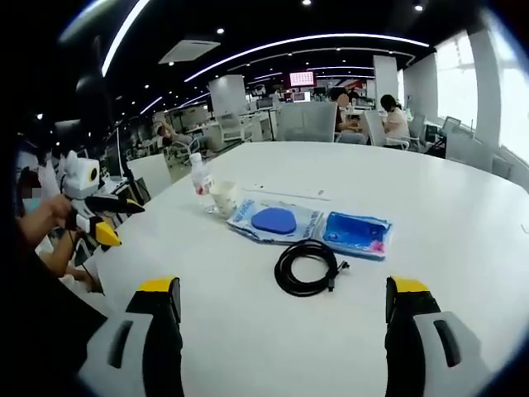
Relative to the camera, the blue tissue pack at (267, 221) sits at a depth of 16 in.
